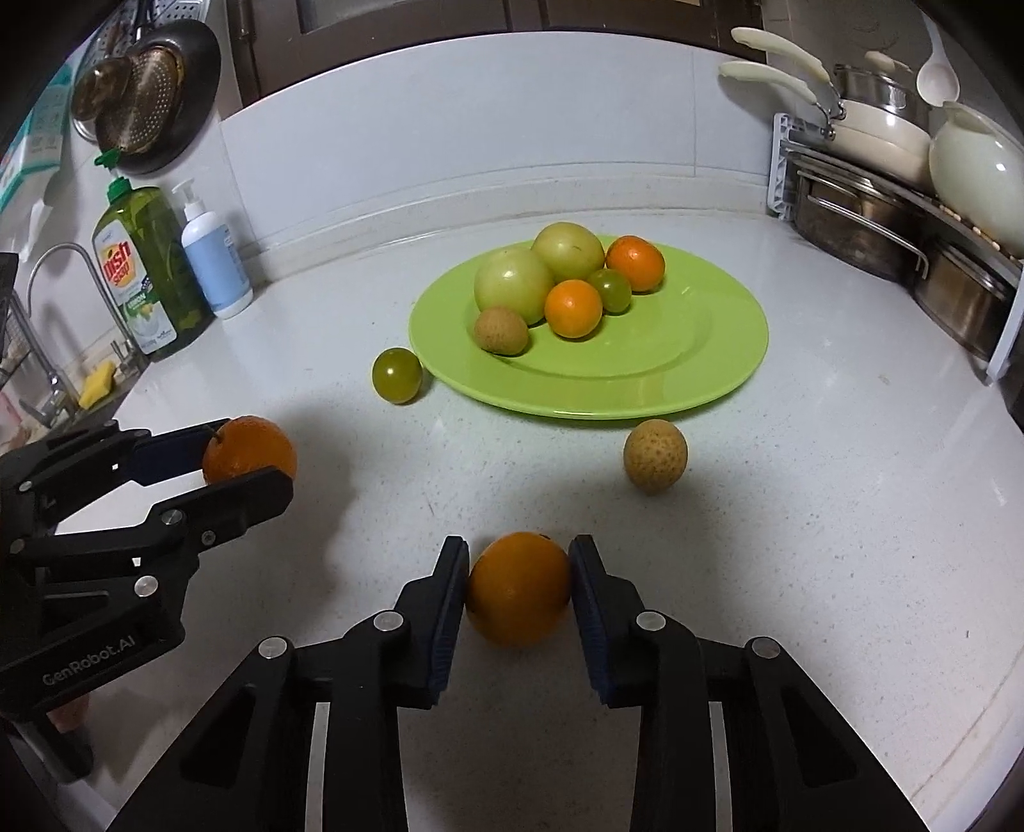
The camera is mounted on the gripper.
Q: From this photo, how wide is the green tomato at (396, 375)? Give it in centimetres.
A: 2.7 centimeters
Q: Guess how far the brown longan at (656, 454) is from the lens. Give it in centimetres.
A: 13.6 centimeters
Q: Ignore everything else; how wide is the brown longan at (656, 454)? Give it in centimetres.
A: 2.7 centimeters
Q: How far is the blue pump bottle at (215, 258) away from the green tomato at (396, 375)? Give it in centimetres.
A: 34.6 centimeters
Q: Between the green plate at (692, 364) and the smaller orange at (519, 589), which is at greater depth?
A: the green plate
